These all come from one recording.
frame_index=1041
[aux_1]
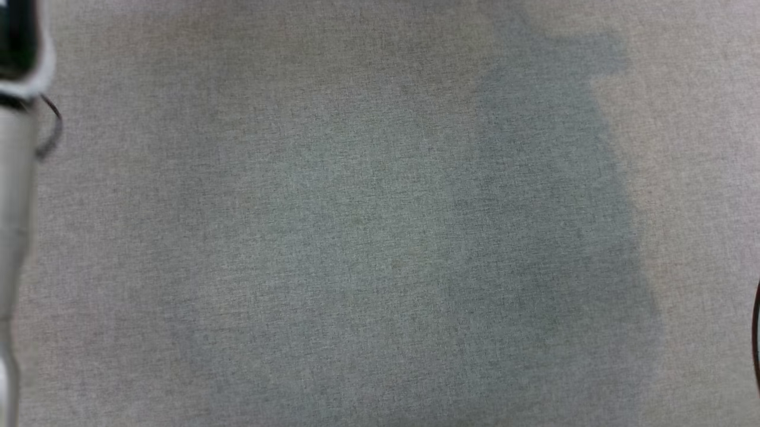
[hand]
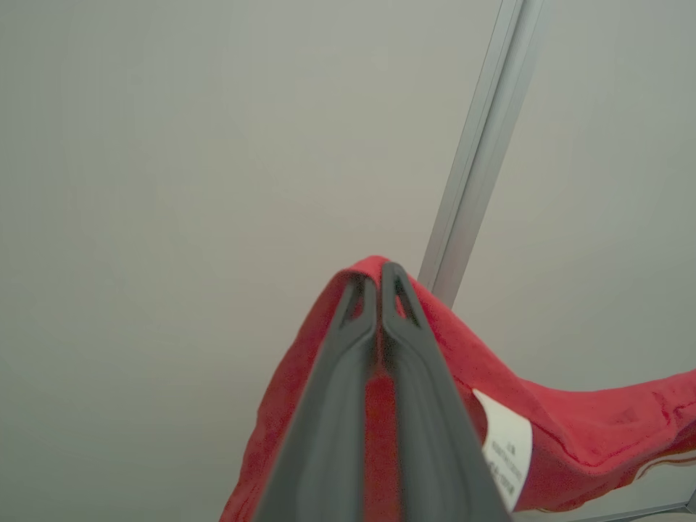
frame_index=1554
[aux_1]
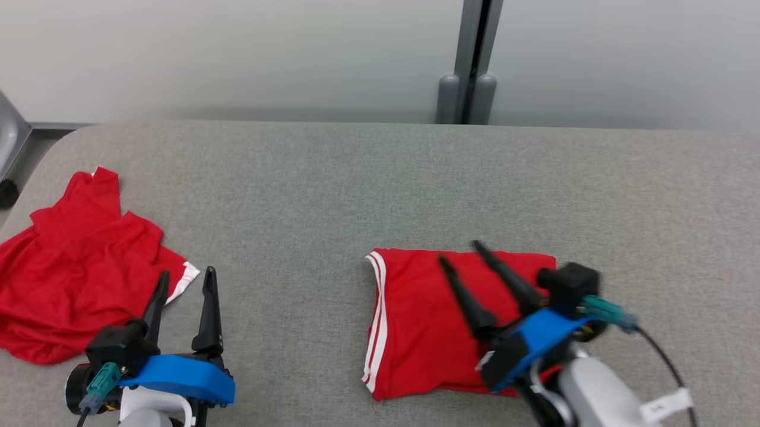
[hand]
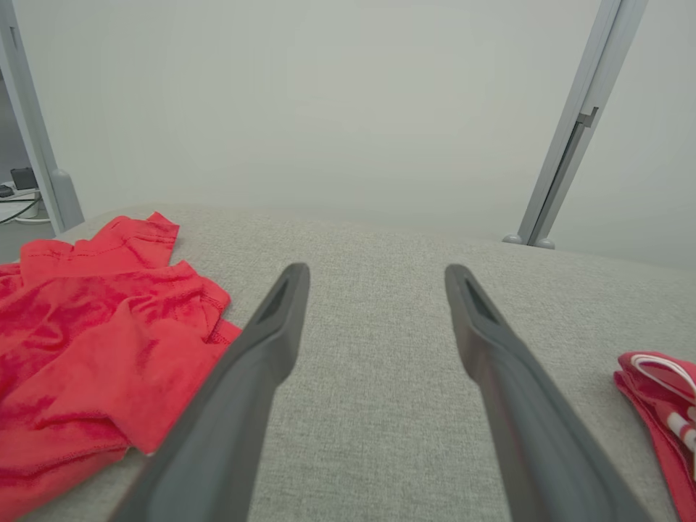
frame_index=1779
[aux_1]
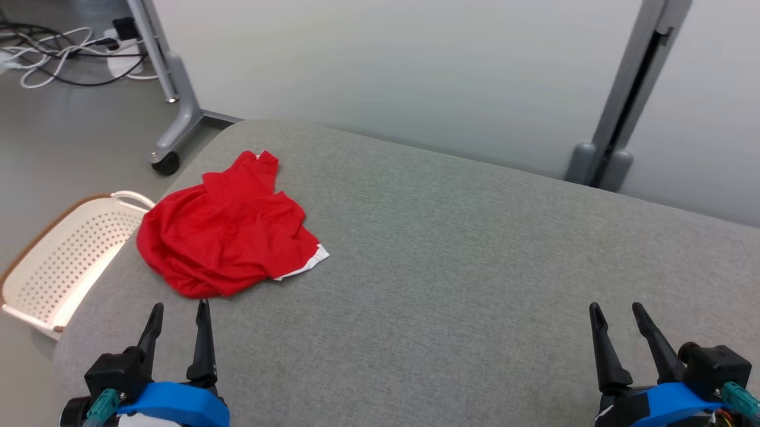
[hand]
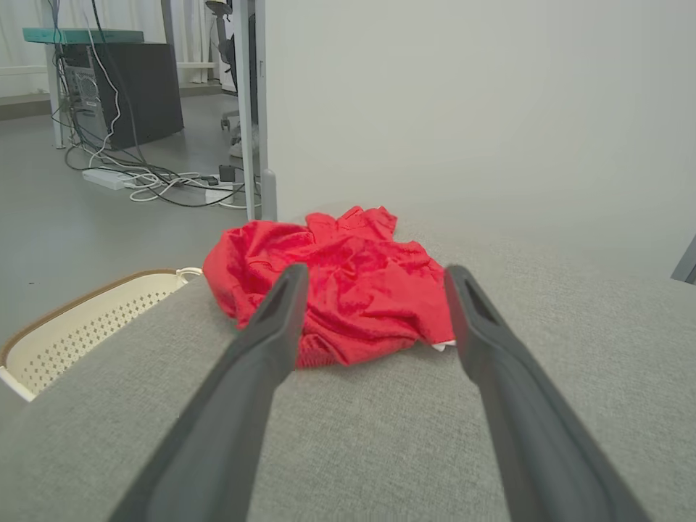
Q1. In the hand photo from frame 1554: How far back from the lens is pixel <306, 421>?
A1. 20 centimetres

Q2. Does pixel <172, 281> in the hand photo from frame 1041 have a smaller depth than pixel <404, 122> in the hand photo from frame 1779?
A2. yes

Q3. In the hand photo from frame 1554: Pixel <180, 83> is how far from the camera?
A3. 64 centimetres

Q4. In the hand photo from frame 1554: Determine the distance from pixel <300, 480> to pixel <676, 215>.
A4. 81 centimetres

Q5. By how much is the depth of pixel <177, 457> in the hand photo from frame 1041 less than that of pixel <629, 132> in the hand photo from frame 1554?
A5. 11 centimetres

